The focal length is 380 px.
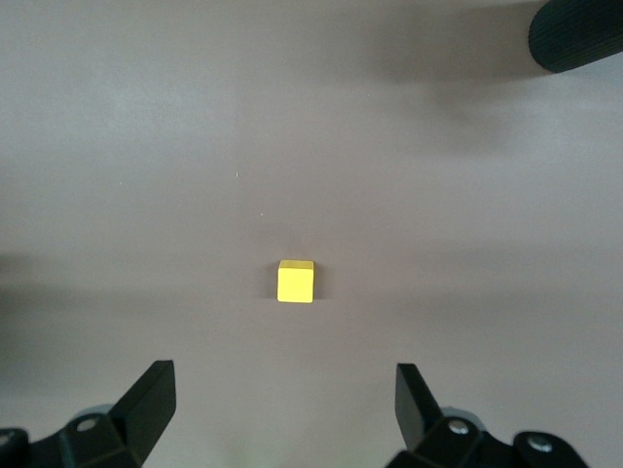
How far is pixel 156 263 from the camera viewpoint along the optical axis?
0.580 m

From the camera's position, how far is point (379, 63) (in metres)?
0.519

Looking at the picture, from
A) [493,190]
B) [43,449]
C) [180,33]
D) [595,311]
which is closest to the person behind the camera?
[43,449]

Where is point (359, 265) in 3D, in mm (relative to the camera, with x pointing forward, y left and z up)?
(577, -70, -46)

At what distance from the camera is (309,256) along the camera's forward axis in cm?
57.5

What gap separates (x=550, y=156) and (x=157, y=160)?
0.572 meters

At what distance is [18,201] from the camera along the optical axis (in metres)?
0.562

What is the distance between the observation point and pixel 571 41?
43.0cm

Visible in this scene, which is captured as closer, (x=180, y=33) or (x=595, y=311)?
(x=180, y=33)

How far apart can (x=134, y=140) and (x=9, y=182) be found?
0.204 m

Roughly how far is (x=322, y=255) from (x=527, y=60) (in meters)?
0.396

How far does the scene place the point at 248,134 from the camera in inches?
21.25

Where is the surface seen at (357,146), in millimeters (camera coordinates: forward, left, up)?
(542, -63, 127)

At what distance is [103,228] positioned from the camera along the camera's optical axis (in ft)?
1.867

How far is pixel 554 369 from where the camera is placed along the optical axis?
0.608 meters

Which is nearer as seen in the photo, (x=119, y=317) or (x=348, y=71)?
(x=348, y=71)

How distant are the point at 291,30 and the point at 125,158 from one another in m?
0.299

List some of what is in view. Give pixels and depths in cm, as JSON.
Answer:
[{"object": "yellow block", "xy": [297, 281], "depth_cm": 52.8}, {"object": "brown table", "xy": [467, 175], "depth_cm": 54.8}]
